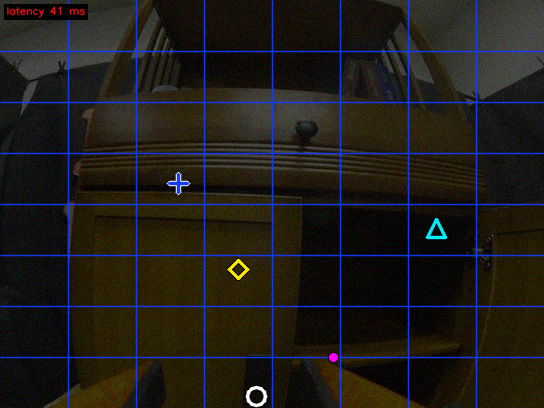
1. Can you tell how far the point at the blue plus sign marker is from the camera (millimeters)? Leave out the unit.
317
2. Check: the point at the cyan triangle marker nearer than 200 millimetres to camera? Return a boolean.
false
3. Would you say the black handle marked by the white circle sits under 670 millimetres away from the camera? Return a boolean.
true
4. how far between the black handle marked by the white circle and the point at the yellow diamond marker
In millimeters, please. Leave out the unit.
185
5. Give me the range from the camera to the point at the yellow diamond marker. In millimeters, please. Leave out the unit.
315
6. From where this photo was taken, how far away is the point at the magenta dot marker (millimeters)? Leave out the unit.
310
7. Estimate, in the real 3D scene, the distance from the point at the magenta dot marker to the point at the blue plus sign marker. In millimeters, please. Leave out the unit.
311
